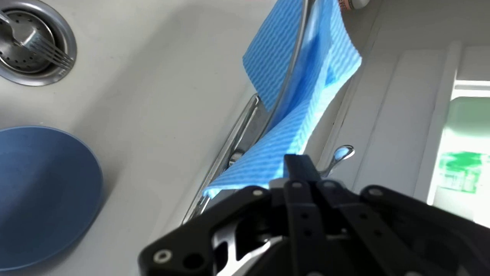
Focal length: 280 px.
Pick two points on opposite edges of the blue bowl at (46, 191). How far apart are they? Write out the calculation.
True span ≈ 16.0 cm
Opposite edges: (52, 128), (52, 256)
Span in the image = 256 − 128 = 128 px
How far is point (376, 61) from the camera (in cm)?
57.5
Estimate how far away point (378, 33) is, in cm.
61.4
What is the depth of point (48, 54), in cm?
39.1
